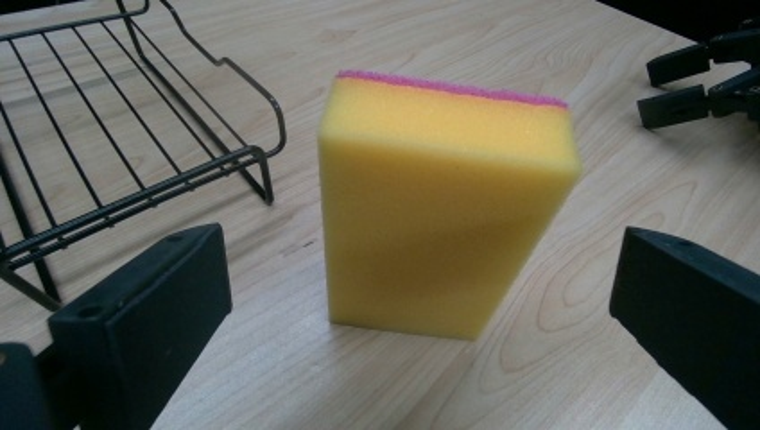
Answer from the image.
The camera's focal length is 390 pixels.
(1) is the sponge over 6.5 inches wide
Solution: Nope.
